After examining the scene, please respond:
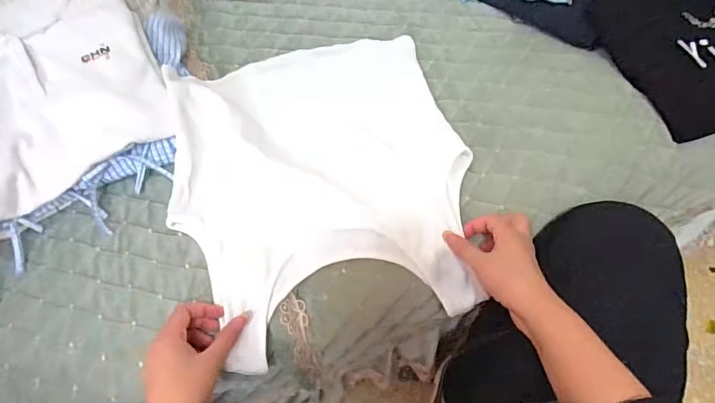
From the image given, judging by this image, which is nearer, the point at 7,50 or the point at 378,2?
the point at 7,50

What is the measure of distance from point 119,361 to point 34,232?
21.7 cm

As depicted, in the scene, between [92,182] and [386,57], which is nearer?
[92,182]

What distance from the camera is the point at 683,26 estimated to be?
0.64 metres

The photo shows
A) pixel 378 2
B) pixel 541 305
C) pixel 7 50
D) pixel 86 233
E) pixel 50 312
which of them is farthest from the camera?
pixel 378 2

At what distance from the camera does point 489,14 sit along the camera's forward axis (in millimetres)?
713

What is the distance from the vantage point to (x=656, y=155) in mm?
556

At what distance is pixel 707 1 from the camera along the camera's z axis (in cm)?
65.2

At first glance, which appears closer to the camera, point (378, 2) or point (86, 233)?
point (86, 233)

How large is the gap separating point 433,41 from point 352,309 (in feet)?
1.34

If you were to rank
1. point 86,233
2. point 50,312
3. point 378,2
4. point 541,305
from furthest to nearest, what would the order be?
point 378,2 → point 86,233 → point 50,312 → point 541,305

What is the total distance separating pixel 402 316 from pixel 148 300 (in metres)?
0.28

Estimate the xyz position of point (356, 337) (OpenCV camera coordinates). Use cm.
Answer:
(-0.1, 15.5, 53.2)

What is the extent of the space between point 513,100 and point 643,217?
0.22m

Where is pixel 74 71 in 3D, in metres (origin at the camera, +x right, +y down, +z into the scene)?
(-0.374, -0.171, 0.615)

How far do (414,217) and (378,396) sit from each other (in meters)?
0.47

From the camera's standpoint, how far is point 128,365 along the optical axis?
1.562 ft

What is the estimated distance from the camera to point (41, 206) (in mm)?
571

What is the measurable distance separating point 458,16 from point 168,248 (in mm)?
534

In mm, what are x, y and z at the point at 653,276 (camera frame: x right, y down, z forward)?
(293, 74, 461)

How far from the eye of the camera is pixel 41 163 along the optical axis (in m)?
0.57

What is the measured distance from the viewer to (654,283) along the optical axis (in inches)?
18.06

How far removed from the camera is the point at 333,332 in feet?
1.68
